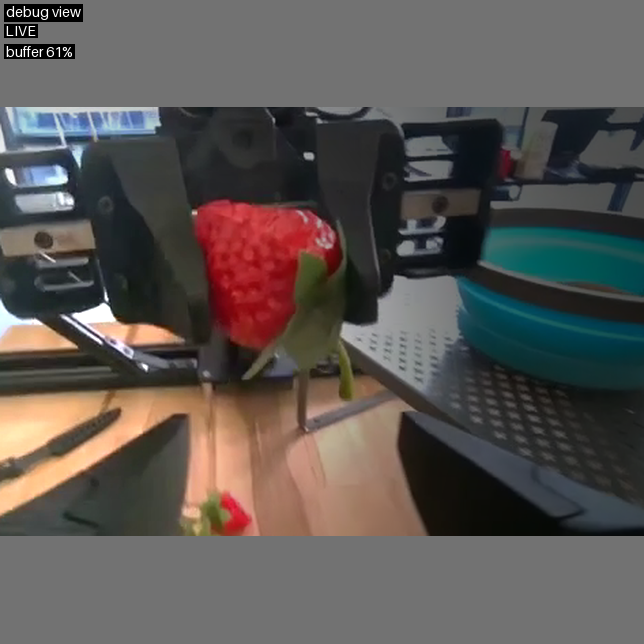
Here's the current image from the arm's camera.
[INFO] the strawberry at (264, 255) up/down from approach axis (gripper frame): up 1.7 inches
